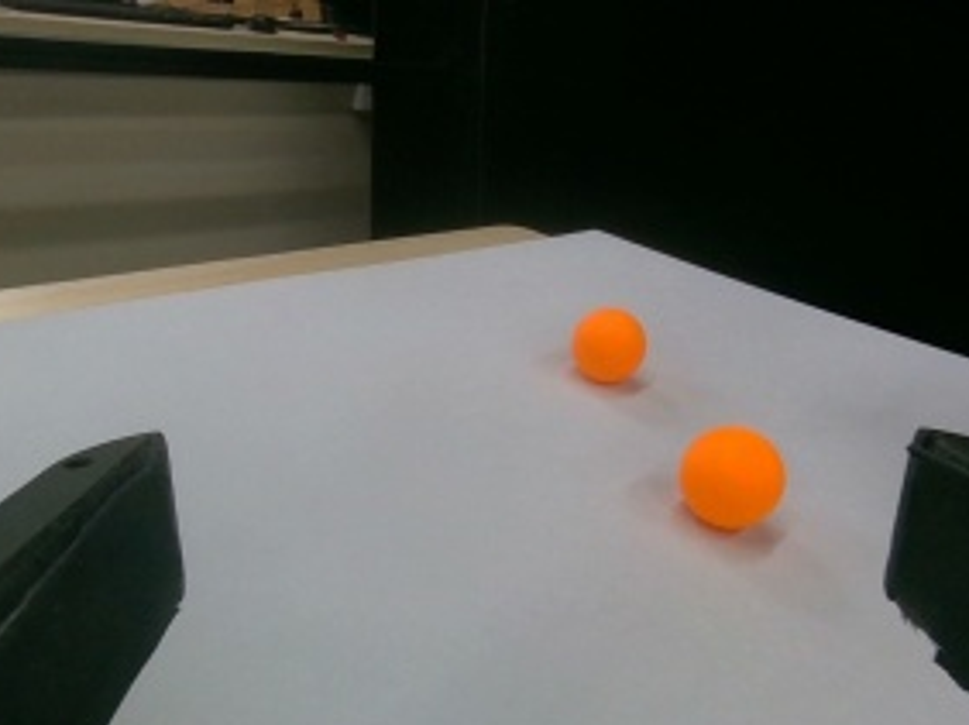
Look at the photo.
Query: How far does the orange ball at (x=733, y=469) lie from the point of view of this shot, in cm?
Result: Approx. 28.1 cm
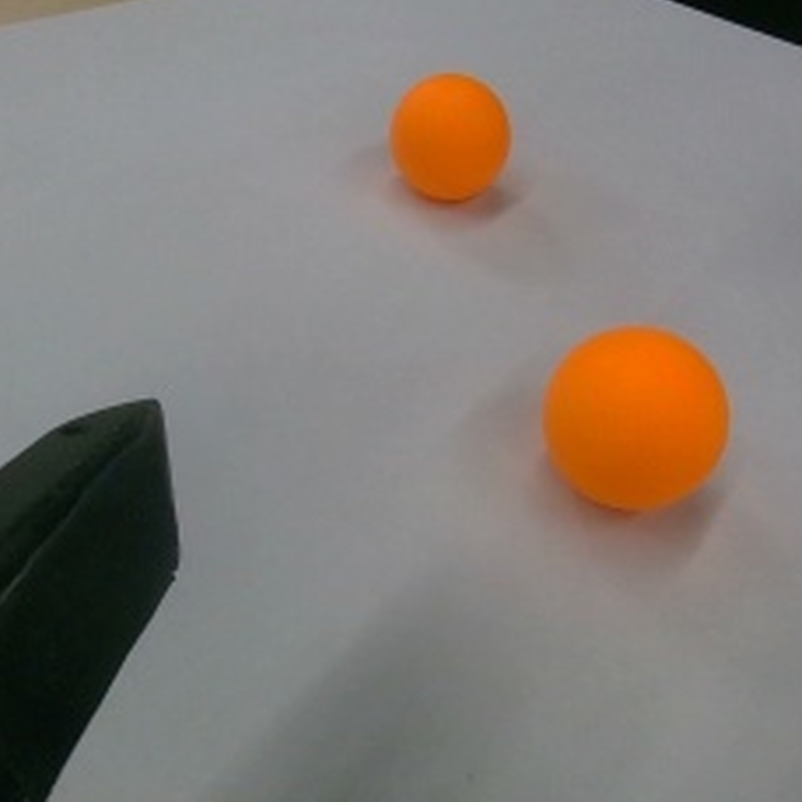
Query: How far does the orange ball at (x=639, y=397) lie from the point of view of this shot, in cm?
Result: Approx. 15.1 cm
